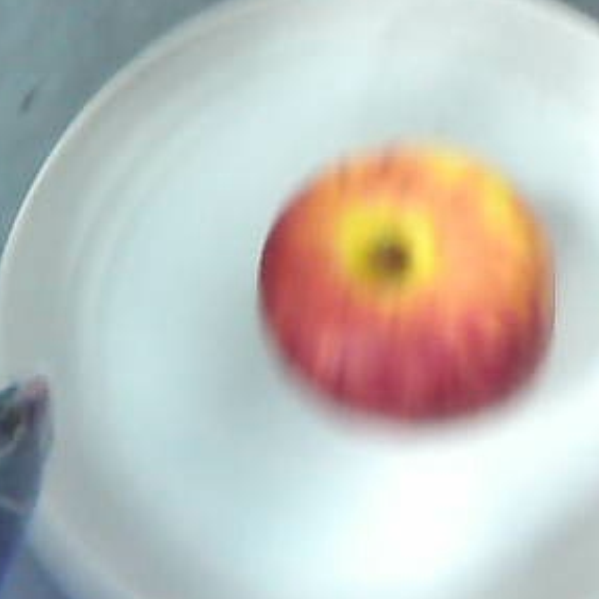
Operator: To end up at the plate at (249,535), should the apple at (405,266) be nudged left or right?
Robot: left
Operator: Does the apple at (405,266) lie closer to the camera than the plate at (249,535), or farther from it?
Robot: farther
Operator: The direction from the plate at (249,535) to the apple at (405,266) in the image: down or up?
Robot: up
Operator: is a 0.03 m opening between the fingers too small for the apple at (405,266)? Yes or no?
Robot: yes
